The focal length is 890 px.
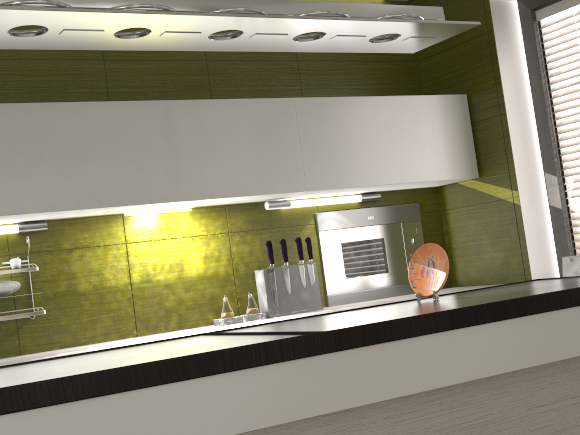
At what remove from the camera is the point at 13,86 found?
12.1 ft

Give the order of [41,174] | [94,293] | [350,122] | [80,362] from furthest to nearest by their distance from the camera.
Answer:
[350,122] > [94,293] > [41,174] > [80,362]

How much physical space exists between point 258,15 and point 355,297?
2.31m

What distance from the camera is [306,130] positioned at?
13.3ft

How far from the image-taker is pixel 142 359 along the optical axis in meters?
2.09

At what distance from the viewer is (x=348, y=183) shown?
4.14 metres

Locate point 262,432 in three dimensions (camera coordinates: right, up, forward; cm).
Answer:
(-7, -56, 230)

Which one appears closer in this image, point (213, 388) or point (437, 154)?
point (213, 388)

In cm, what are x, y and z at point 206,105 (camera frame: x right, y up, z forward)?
(-36, 48, 379)

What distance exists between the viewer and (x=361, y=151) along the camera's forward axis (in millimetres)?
4209

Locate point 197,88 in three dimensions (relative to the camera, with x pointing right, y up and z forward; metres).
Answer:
(-0.44, 0.61, 4.16)

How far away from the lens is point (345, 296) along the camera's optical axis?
4451mm

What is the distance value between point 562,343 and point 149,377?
1.30m

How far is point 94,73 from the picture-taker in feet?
12.7

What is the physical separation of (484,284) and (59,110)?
7.81 feet

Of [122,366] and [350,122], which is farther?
[350,122]

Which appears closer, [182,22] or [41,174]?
[182,22]

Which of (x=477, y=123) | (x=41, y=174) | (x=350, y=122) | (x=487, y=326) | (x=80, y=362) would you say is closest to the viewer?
(x=80, y=362)

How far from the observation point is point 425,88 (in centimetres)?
489

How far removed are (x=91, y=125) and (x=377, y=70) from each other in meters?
1.82

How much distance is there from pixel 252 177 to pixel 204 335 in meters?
1.30

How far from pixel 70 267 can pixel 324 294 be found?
131cm

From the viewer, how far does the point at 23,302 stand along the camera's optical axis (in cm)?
360
